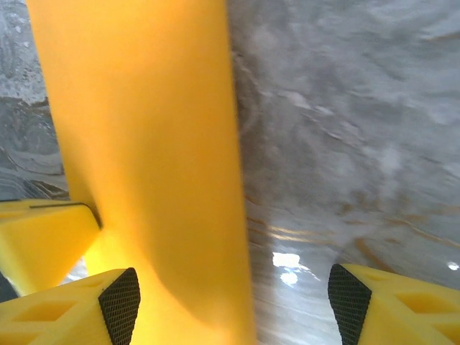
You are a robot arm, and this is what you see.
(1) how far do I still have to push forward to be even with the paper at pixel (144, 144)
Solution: 0.031 m
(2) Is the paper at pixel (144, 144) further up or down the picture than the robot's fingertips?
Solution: up
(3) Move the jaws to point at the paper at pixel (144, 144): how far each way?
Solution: 0.034 m left; 0.036 m up
